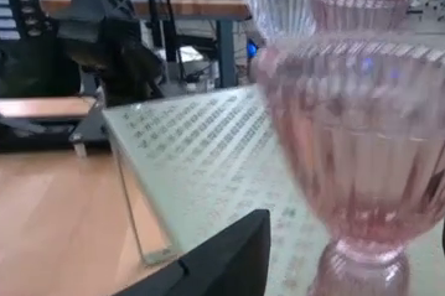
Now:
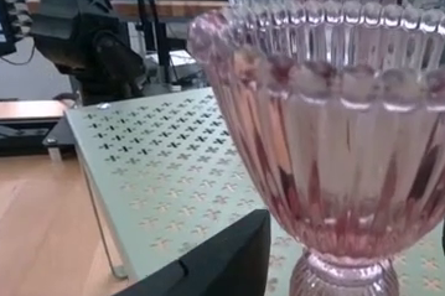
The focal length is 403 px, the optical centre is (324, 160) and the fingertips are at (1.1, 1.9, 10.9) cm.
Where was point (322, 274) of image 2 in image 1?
[348, 258]
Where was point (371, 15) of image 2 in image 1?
[386, 45]
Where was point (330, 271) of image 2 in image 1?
[355, 256]
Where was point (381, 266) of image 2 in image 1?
[398, 252]
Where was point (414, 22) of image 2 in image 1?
[422, 51]
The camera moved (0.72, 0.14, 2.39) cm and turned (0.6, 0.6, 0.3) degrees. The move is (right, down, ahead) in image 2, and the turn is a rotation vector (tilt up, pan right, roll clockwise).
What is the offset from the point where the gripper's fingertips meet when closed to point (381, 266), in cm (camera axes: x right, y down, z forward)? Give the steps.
In image 1: (398, 252)
Lens distortion: small
Without the rotation = (398, 252) rotated by (-0.6, -0.6, -0.3) degrees = (394, 256)
Shift in x = 394 − 381 = 13 px
Pixels from centre = 394 − 324 = 70 px
Depth = (focal length × move right − pixels from centre × move ahead) ÷ shift = (403 × 0.72 − 70 × 2.39) ÷ 13 = (290.16 − 167.3) ÷ 13 = 122.86 ÷ 13 = 9.5 cm
Right of the camera = (x − centre x) × depth ÷ focal length = (381 − 324) × 9.5 ÷ 403 = 1.3 cm
Down from the camera = (y − centre y) × depth ÷ focal length = (266 − 160) × 9.5 ÷ 403 = 2.5 cm
From the fingertips = (right, down, depth) − fingertips = (1.3, 2.5, 9.5) − (1.1, 1.9, 10.9) = (0.2, 0.6, -1.4) cm
Between the fingers? yes
